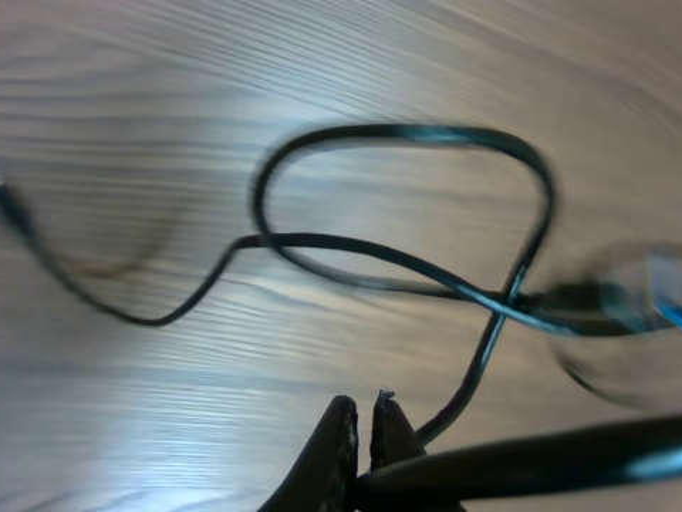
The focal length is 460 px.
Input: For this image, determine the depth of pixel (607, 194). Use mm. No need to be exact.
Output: 391 mm
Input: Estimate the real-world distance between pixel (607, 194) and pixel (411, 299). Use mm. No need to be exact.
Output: 203 mm
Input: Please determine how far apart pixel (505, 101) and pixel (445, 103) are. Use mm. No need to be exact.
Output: 51 mm
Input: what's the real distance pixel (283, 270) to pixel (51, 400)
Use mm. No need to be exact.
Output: 166 mm
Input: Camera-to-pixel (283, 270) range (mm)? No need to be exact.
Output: 325 mm
